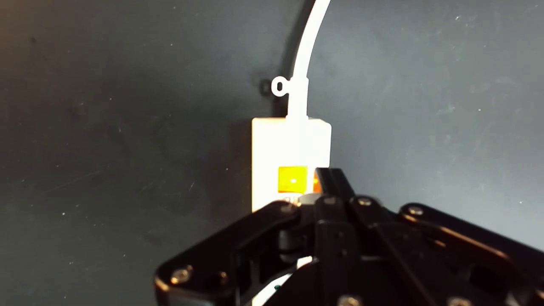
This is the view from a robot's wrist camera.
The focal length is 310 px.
Could you tell me whether the yellow lit switch would fit into a gap 0.038 m wide? True or false?
true

Range to the yellow lit switch?
0.21 m

